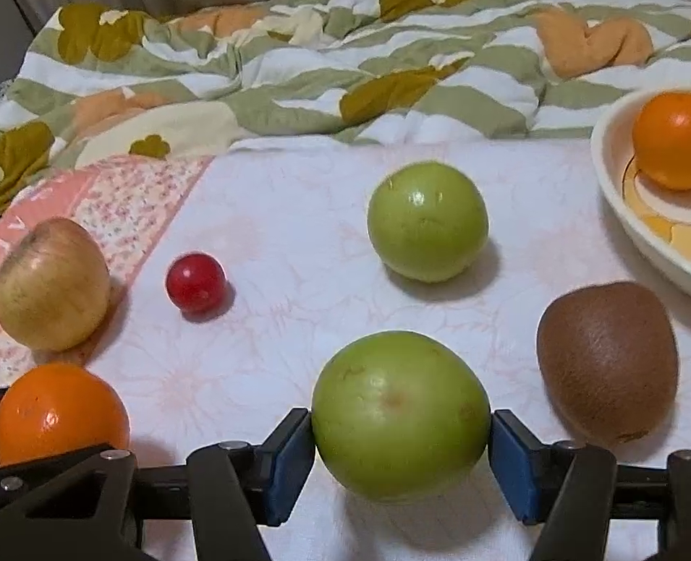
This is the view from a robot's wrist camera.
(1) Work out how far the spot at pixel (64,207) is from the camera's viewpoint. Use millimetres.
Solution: 391 mm
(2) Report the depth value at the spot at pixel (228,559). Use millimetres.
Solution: 63 mm
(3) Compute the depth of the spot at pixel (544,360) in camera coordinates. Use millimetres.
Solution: 188 mm
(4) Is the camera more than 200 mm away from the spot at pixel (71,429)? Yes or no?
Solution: no
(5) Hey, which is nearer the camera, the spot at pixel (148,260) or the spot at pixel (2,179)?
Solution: the spot at pixel (148,260)
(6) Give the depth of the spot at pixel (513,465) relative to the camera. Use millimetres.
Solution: 109 mm
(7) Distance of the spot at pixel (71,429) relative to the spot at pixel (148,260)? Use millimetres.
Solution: 167 mm
